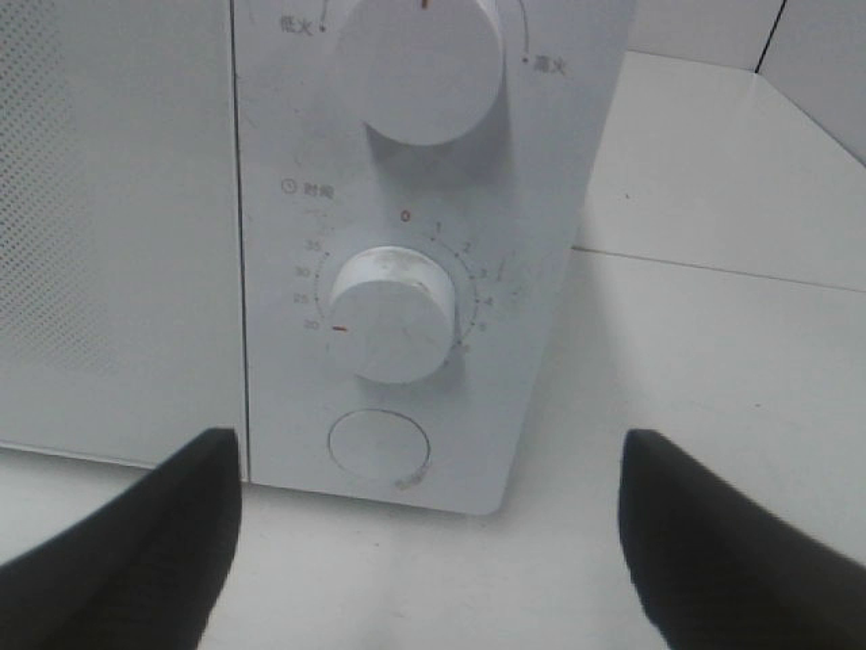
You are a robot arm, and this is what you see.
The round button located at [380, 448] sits 4.8 in from the gripper's fingertips.
